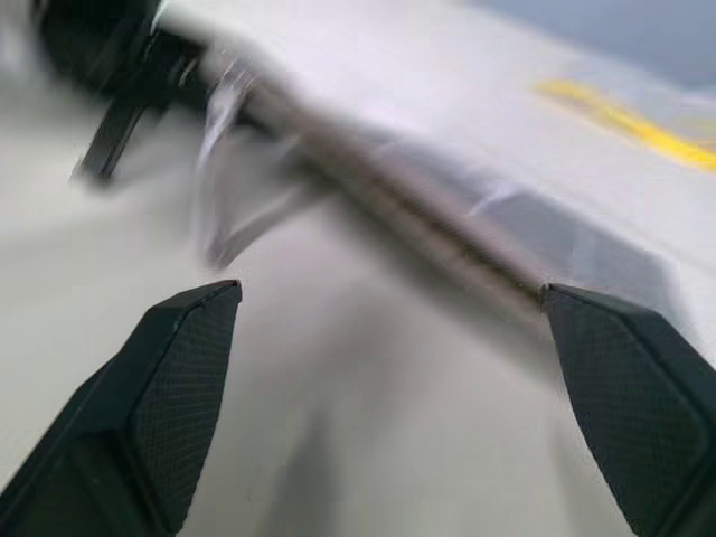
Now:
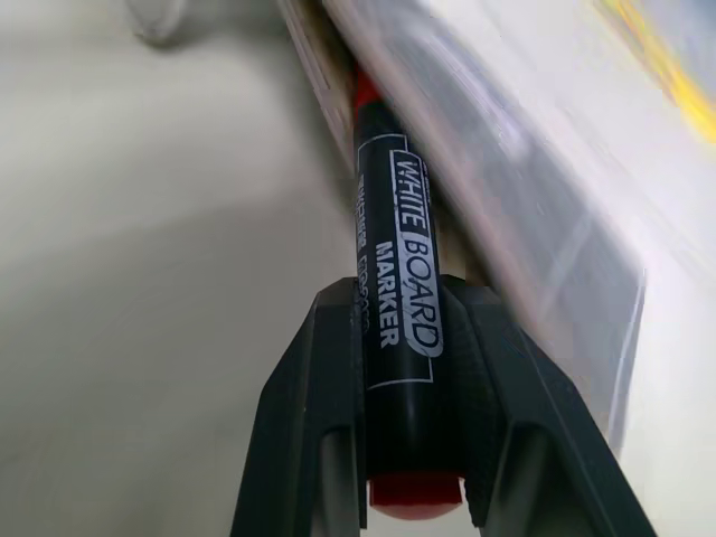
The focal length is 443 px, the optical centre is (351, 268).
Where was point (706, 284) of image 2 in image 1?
out of view
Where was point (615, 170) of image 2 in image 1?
[630, 208]
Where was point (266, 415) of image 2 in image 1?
on the gripper
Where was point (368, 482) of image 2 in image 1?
on the gripper
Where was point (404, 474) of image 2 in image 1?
out of view
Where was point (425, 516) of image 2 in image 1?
out of view
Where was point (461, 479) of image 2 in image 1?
on the gripper
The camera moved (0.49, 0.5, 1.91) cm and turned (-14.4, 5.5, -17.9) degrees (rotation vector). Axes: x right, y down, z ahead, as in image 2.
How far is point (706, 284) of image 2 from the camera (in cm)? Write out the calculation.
Same point in image 1: out of view, so can't triangulate
Depth ≈ 26.6 cm
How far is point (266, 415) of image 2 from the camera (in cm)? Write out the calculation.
Same point in image 1: it moves with the camera, so can't triangulate
Depth ≈ 6.2 cm
